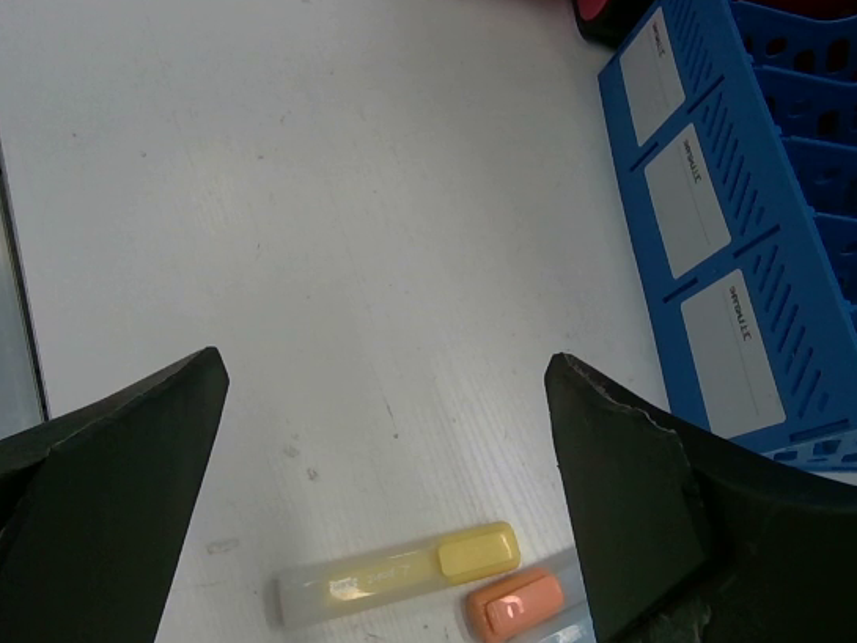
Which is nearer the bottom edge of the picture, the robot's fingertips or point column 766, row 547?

point column 766, row 547

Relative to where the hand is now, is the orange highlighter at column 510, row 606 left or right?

right

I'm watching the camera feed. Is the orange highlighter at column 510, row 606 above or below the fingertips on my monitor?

below

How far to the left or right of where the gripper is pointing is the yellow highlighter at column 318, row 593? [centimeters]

3.5 to the left

